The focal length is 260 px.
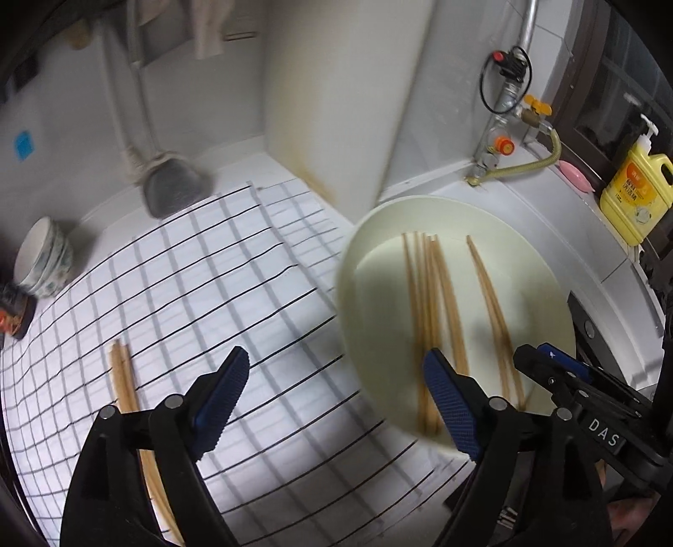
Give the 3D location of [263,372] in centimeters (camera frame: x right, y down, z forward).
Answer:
(-7.3, 9.0, 23.8)

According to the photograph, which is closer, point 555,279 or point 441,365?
point 441,365

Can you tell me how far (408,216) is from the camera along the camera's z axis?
29.8 centimetres

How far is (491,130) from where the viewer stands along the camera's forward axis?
1.112ft

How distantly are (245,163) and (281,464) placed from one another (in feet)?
1.56

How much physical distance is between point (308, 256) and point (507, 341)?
0.27 metres

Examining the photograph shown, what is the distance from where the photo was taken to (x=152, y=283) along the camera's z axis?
273 millimetres

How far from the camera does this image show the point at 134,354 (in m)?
0.22

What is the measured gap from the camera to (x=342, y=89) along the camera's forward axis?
0.24 meters

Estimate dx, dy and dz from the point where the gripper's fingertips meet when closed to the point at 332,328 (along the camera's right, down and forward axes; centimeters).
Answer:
(-0.4, 1.5, 13.7)

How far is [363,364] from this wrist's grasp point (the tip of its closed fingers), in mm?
110

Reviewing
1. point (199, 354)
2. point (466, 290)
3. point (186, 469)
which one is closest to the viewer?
point (186, 469)

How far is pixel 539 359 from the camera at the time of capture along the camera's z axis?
0.12 metres

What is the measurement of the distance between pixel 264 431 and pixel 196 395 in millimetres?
169

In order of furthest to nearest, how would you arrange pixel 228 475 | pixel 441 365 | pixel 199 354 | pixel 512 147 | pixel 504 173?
pixel 504 173, pixel 512 147, pixel 199 354, pixel 228 475, pixel 441 365

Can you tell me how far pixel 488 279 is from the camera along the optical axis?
290 mm

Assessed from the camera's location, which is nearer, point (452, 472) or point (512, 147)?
point (452, 472)

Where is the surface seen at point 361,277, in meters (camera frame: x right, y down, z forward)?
(0.028, -0.004, 0.280)

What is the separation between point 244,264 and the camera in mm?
303

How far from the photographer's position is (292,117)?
33.1 centimetres

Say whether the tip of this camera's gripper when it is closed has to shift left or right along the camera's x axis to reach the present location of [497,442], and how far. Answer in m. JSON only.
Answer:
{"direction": "right", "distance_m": 0.046}

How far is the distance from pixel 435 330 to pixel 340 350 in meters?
0.10

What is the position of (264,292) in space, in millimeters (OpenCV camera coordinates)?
(-80, 13, 283)

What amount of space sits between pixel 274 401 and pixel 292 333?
7.4 cm

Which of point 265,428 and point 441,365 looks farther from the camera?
point 265,428

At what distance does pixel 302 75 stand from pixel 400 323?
0.34 meters

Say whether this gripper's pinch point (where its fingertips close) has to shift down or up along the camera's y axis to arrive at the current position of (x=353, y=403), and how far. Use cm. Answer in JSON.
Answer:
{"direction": "down", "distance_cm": 8.3}
